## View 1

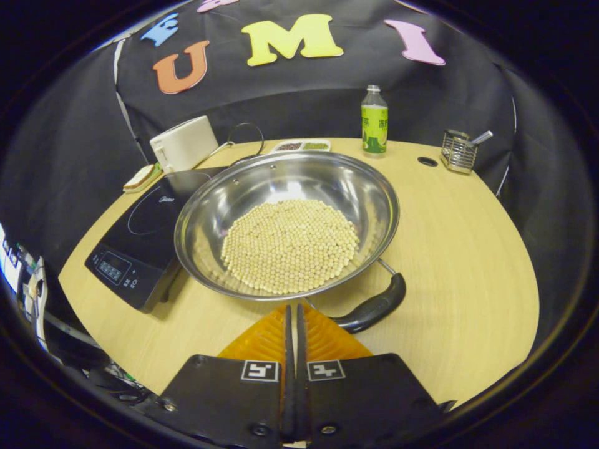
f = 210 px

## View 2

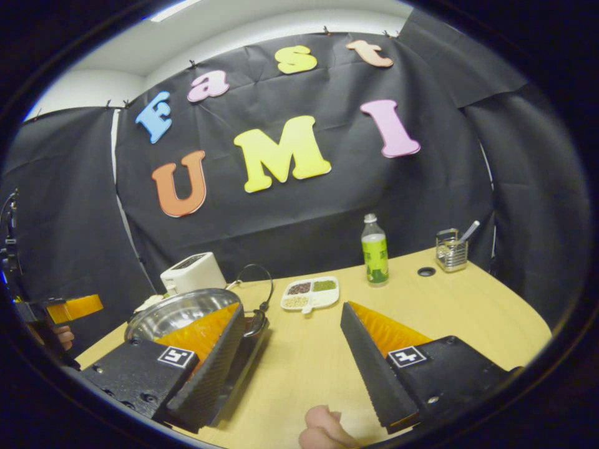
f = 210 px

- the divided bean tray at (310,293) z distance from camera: 522 mm.
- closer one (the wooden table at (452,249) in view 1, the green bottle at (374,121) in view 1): The wooden table.
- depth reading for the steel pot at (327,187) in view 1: 309 mm.
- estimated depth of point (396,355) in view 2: 62 mm.
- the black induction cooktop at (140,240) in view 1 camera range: 248 mm.
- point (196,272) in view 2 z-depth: 546 mm.
